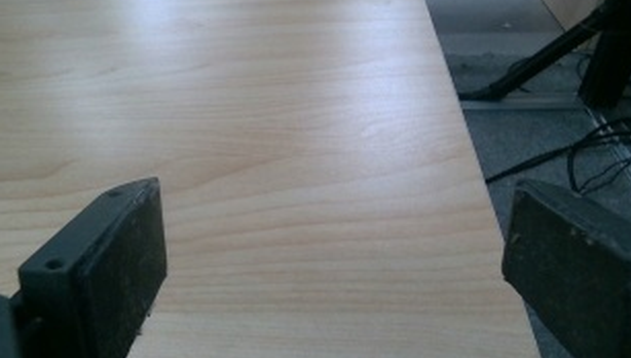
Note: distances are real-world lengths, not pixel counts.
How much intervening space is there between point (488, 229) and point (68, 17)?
1.221ft

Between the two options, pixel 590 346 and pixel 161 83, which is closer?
pixel 590 346

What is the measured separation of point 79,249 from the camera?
6.7cm

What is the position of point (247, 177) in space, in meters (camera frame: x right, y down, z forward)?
(-0.032, 0.000, 0.210)

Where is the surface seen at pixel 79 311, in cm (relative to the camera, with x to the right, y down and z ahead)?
(-3.5, 2.0, 6.4)

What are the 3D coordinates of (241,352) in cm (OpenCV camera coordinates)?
(-2.5, 5.8, 14.8)

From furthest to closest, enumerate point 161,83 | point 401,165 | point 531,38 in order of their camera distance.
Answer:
point 531,38
point 161,83
point 401,165

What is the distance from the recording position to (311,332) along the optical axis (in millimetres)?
152

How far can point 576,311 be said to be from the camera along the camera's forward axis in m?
0.08

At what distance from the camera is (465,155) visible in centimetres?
21.4

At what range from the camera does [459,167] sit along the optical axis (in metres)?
0.21

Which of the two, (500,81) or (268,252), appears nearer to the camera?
(268,252)

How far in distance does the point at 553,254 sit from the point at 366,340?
0.269 ft

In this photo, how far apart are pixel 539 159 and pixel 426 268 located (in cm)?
116.0

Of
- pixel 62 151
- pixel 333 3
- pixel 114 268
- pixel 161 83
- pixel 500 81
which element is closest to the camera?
pixel 114 268

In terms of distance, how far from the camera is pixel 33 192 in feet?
0.69

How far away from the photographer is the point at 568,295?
0.08 m

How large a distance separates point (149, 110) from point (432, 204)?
17.0 cm

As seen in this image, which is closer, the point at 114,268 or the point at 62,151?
the point at 114,268

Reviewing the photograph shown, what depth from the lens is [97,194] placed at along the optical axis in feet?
0.68

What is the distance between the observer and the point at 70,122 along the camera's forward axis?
254mm

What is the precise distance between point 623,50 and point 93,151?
1.38 m

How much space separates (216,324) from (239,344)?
1.2 cm
